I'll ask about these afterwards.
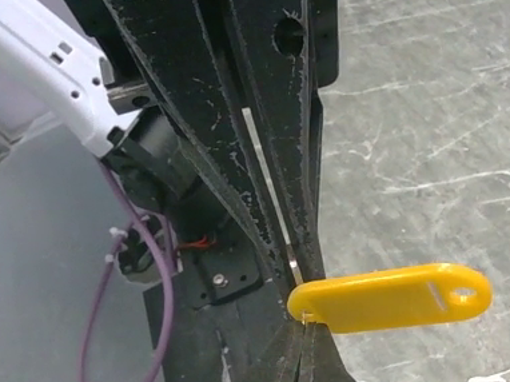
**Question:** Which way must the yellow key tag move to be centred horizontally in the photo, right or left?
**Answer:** Left.

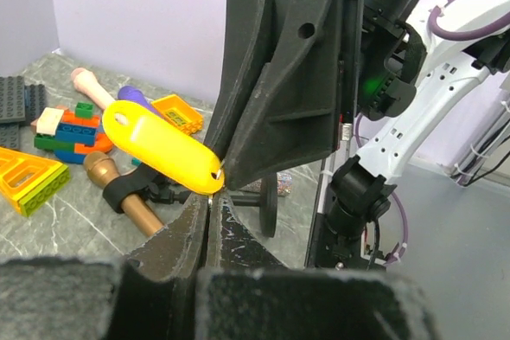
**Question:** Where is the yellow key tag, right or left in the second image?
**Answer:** Left.

